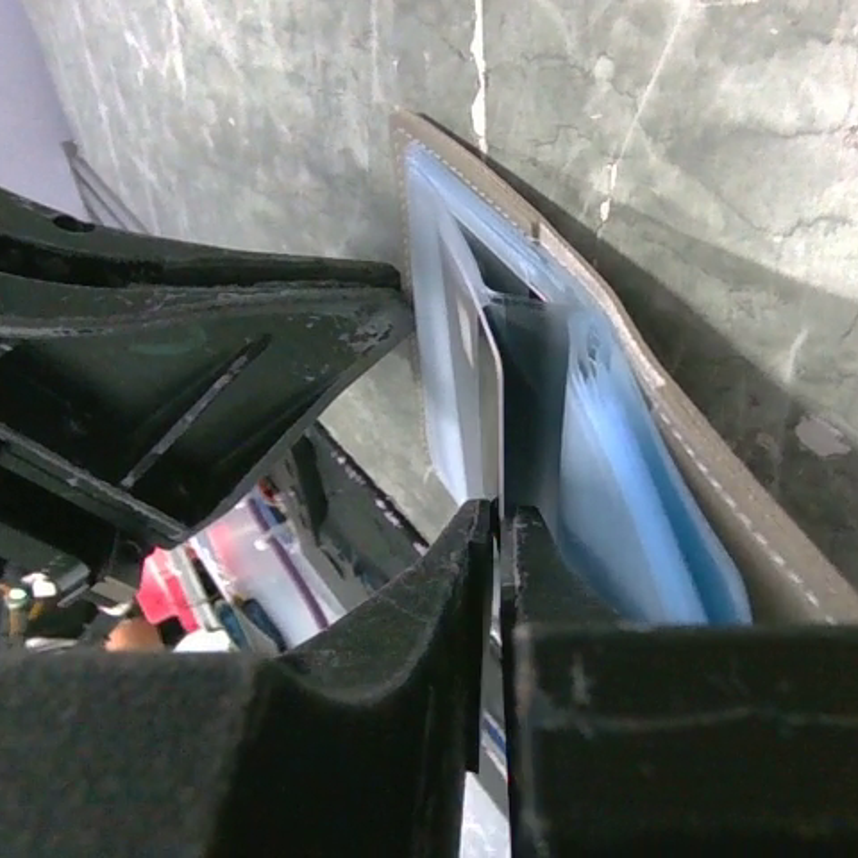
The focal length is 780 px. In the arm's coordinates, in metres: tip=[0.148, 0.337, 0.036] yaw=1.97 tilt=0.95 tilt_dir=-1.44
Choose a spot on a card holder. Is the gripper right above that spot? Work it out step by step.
Card holder: at (655, 447)
Spot straight below the gripper: (555, 495)
Gap right in the image: about 0.025 m
Gap up in the image: about 0.028 m
Image right, in the arm's axes = (cos(yaw), sin(yaw)) = (cos(1.97), sin(1.97)) = (-0.389, 0.921)
Image up, in the arm's axes = (-sin(yaw), cos(yaw)) = (-0.921, -0.389)
Move = gap right * image right + gap up * image up = 0.025 * (-0.389, 0.921) + 0.028 * (-0.921, -0.389) = (-0.036, 0.012) m
Goal = tip + move = (0.148, 0.337) + (-0.036, 0.012) = (0.112, 0.349) m
Length of the move = sqrt((-0.036)^2 + 0.012^2) = 0.038 m
Lined up (within 0.02 m)? 0.038 >= 0.02, so no
